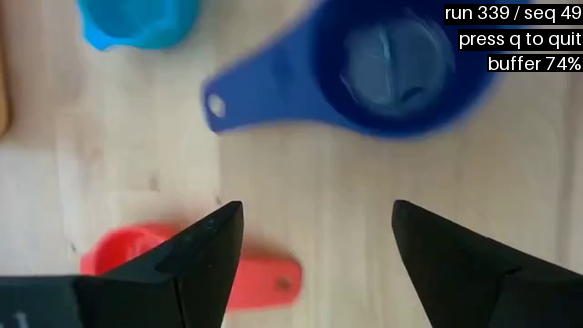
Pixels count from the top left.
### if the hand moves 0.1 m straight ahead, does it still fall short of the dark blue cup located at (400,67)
no

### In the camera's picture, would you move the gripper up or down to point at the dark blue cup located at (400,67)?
up

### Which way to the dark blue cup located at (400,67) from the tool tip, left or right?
right

